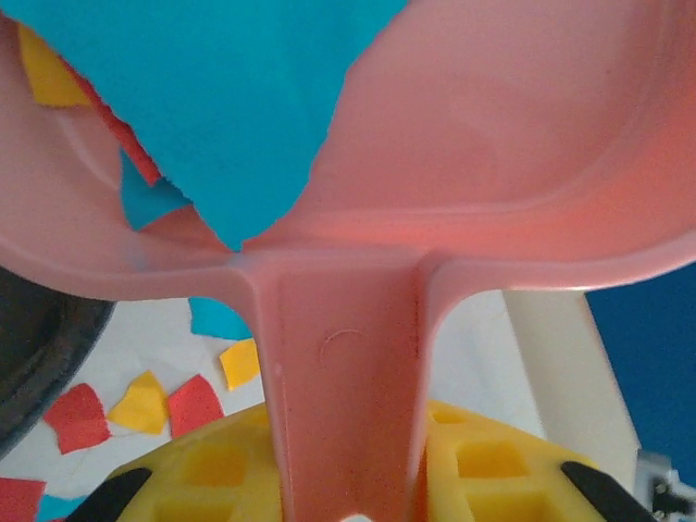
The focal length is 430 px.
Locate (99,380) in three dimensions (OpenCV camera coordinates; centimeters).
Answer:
(-20.5, 9.9, 35.0)

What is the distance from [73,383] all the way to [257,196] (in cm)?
34.2

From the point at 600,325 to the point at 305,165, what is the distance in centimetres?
81.2

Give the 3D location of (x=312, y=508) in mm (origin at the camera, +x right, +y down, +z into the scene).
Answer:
(-6, 43, 73)

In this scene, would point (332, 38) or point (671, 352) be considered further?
point (671, 352)

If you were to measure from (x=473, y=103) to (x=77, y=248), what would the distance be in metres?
0.076

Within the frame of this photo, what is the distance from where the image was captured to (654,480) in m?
0.329

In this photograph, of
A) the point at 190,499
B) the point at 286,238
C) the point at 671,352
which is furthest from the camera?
the point at 671,352

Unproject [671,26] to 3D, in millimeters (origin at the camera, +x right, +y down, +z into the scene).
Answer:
(58, -42, 76)

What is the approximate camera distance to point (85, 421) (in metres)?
0.333

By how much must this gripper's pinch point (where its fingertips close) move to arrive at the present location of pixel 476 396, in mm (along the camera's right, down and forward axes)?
(200, 179, 577)

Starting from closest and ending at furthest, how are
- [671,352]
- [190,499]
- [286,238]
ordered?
1. [190,499]
2. [286,238]
3. [671,352]

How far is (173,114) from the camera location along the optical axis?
0.263 feet

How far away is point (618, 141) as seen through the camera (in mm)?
82

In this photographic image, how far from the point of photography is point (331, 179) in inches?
3.44

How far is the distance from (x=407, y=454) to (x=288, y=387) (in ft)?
0.074

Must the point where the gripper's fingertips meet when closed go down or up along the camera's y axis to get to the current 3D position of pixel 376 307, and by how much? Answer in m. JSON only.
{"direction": "up", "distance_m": 0.028}

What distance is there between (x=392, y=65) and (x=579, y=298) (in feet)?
2.657

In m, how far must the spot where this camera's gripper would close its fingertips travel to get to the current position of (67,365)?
0.093

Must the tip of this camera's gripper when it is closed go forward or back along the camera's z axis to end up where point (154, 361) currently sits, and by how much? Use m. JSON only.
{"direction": "forward", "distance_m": 0.290}

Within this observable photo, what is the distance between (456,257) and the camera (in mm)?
64

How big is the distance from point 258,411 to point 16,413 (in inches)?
3.21

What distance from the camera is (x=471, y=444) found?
0.237ft

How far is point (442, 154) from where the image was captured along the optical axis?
3.42 inches

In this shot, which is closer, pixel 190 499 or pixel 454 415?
pixel 190 499

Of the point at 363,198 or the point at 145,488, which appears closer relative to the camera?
the point at 145,488

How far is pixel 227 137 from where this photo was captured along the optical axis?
83 mm
